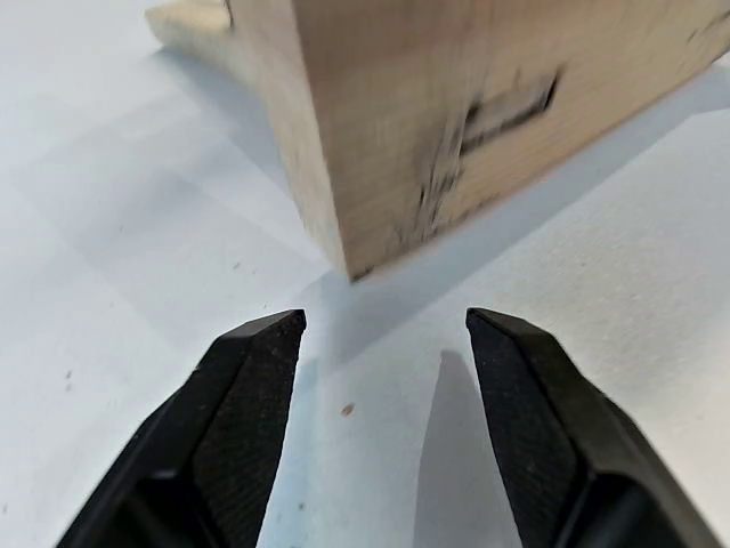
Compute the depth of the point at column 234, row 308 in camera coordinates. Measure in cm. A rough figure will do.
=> 13
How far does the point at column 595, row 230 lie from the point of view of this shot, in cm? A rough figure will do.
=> 14
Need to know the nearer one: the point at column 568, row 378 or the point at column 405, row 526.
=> point at column 568, row 378
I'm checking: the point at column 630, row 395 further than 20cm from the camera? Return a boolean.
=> false
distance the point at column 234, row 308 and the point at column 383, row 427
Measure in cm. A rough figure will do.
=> 7
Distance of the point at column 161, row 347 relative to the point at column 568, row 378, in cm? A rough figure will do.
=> 12
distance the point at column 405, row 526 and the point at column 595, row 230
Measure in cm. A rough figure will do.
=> 13
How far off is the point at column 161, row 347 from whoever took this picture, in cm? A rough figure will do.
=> 12
